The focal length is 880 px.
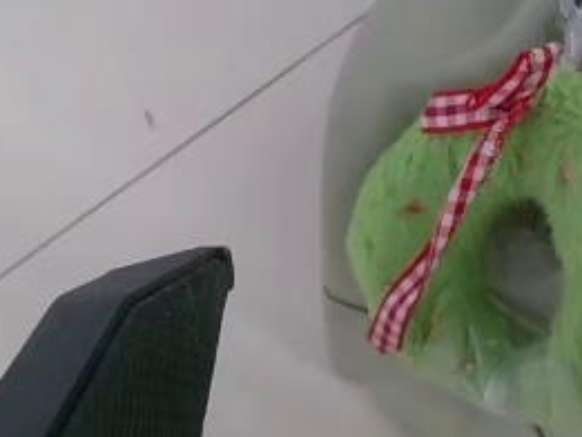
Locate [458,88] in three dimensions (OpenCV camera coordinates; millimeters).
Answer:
(27, -21, 142)

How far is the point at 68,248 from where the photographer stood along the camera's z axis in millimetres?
310

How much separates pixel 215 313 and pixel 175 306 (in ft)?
0.04

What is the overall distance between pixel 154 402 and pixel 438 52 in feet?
0.29

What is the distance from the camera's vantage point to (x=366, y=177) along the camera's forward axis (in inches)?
5.93

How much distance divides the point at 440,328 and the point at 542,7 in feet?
0.18

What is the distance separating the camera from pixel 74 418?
0.07 metres

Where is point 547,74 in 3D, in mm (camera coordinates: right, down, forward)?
(38, -21, 125)

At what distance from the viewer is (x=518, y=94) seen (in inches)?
4.93

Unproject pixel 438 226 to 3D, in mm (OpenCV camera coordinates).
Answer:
(23, 1, 135)

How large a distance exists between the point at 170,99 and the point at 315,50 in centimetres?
5.9

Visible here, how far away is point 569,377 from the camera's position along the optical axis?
0.13 m

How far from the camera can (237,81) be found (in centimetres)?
34.9

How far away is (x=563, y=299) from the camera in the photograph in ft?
0.42

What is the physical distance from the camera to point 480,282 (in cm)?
14.1

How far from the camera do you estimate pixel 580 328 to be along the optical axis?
4.81 inches

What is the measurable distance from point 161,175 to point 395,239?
193 mm
